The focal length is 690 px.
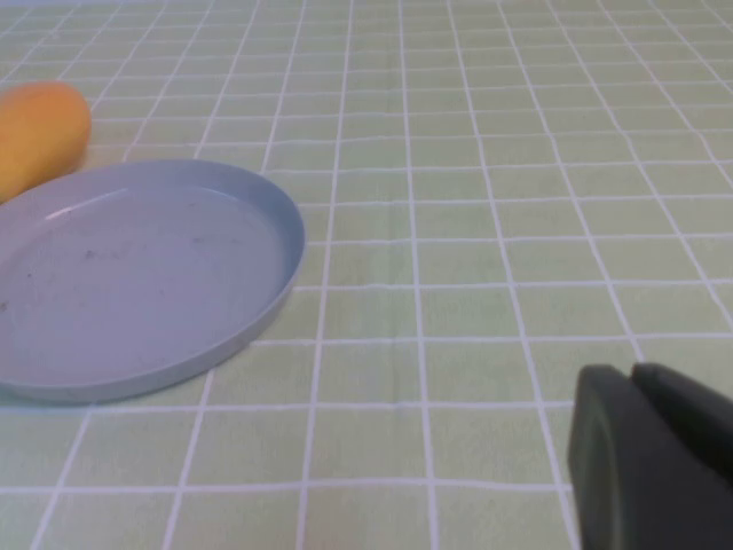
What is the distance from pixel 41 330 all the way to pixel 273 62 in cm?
33.8

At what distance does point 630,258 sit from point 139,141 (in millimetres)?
339

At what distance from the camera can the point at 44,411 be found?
30.9 cm

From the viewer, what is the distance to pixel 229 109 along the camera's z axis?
1.742 feet

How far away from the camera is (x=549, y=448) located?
28.5 cm

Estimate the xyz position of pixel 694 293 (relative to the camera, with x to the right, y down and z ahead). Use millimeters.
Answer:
(165, 2, 351)

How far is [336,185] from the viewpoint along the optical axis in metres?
0.441

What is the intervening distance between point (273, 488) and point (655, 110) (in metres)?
0.387

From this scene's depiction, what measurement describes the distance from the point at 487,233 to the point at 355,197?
0.086 metres

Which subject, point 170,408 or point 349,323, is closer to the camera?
point 170,408

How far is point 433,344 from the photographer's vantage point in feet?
1.088

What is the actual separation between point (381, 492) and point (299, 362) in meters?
0.078

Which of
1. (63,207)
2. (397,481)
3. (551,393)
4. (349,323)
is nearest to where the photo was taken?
(397,481)

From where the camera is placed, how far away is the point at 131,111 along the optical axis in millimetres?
535

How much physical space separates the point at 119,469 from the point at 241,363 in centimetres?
7.0

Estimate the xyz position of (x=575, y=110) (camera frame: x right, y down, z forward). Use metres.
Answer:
(0.151, -0.129, 0.501)

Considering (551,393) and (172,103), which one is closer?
(551,393)

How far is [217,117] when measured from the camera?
520 mm

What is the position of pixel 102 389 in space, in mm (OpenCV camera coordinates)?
(-111, 42, 298)

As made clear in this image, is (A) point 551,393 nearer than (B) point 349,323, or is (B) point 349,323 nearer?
(A) point 551,393

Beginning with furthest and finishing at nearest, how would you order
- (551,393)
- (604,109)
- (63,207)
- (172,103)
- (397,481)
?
(172,103)
(604,109)
(63,207)
(551,393)
(397,481)

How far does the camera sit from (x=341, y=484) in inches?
10.89

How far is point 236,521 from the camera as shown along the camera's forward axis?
26.6cm
